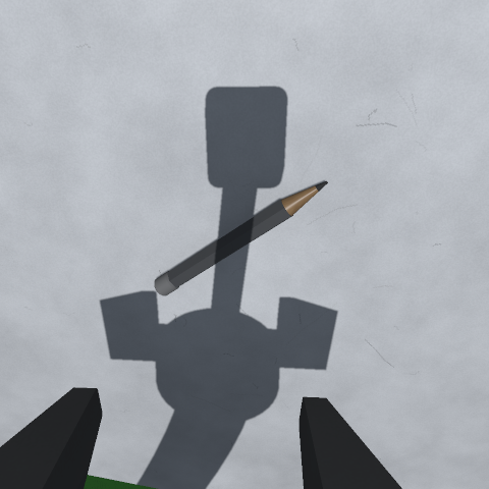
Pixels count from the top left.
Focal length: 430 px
Prompt: offset fingertips→the pencil at column 234, row 240, gripper frame, all three axes
Tell me briefly.
Response: Approximately 0.9 centimetres right, 1.1 centimetres up and 8.2 centimetres forward.

Prompt: how far do the fingers have to go forward to get to the spot at pixel column 284, row 46
Tell me briefly.
Response: Approximately 8.9 centimetres.

Prompt: From where the fingers are now, what move reaches the spot at pixel column 367, row 69? Give all three directions. Reply in plain English.
Response: To get to the spot at pixel column 367, row 69: 5.9 centimetres right, 8.4 centimetres up and 8.8 centimetres forward.

